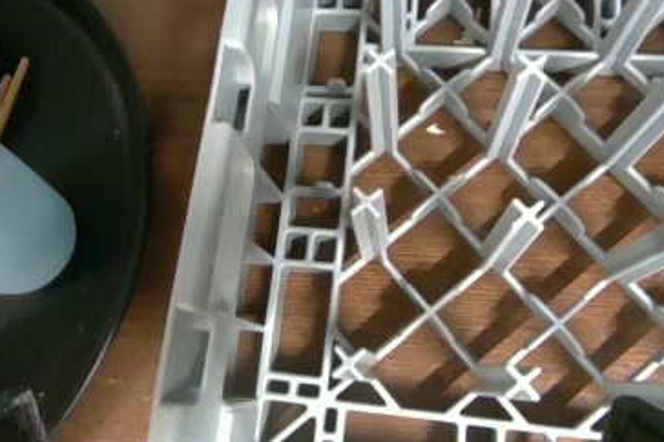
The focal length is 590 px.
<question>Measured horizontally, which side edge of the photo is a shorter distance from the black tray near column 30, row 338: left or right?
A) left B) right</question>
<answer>A) left</answer>
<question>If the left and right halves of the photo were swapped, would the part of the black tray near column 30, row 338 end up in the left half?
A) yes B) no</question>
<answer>B) no</answer>
